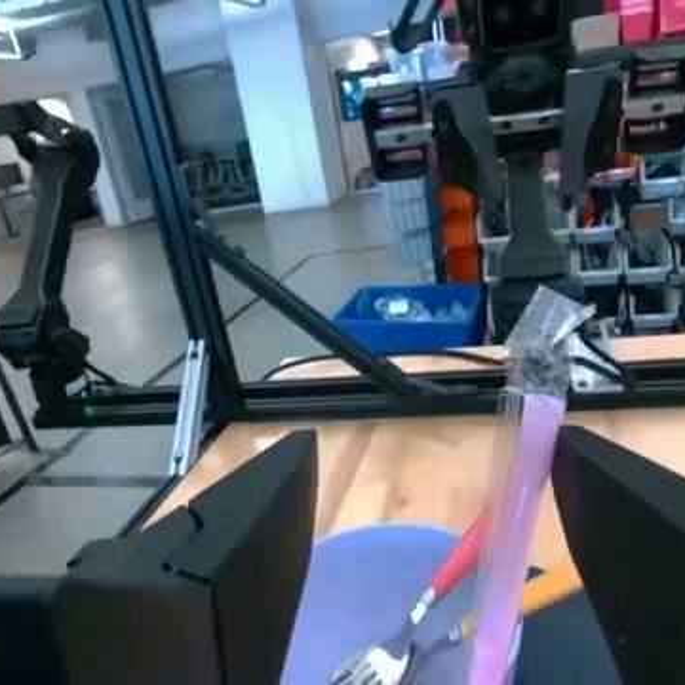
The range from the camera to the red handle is 34 centimetres.
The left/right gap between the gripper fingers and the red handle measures 4 centimetres to the right.
